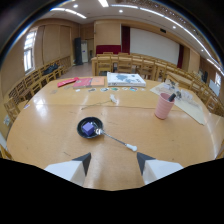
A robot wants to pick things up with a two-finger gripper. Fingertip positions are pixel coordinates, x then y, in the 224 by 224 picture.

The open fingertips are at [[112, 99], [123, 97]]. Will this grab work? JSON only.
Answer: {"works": false, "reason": "finger_hits_object"}

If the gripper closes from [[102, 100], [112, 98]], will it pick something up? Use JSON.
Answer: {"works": false, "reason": "finger_hits_object"}

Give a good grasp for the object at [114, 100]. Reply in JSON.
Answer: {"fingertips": [[108, 99], [116, 98]]}

